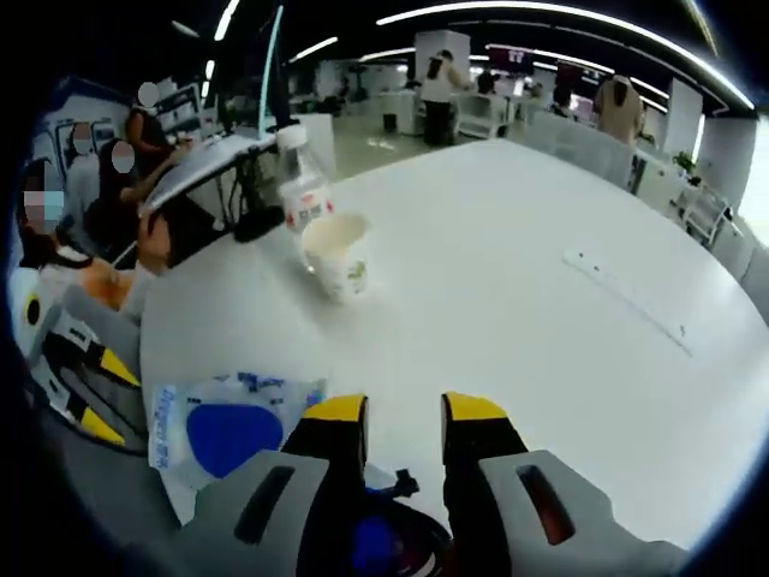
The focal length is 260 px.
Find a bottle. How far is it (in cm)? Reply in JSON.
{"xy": [303, 180], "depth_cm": 22.5}
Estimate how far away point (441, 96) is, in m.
2.476
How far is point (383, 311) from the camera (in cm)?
26.0
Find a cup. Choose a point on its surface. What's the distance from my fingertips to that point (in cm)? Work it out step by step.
Where the fingertips would meet: at (416, 386), depth ~ 12.8 cm
Cup: at (334, 243), depth ~ 23.5 cm
Ahead = object depth - fingertip depth = 23.5 - 12.8 = 10.7 cm
Right of the fingertips ~ -6.9 cm
Down from the fingertips ~ -9.2 cm
Straight-line distance = sqrt(ahead**2 + right**2 + down**2) = sqrt(10.7**2 + (-6.9)**2 + (-9.2)**2) = 15.7 cm
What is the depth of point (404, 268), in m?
0.306
